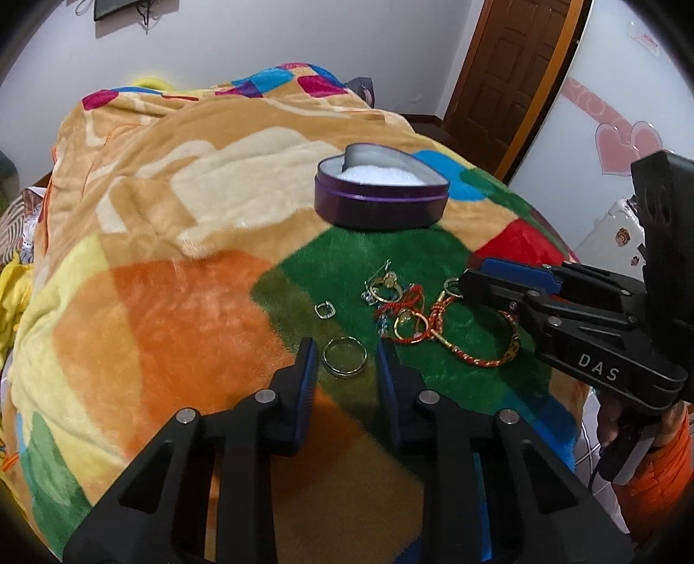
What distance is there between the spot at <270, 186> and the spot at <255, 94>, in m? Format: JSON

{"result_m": 0.541}

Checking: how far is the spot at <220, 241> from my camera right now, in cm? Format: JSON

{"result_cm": 15.9}

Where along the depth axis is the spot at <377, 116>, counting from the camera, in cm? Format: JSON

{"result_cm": 46.2}

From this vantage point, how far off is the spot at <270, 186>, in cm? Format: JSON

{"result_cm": 21.2}

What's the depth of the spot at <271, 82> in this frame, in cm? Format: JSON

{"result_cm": 53.6}

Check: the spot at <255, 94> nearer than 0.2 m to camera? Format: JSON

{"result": false}

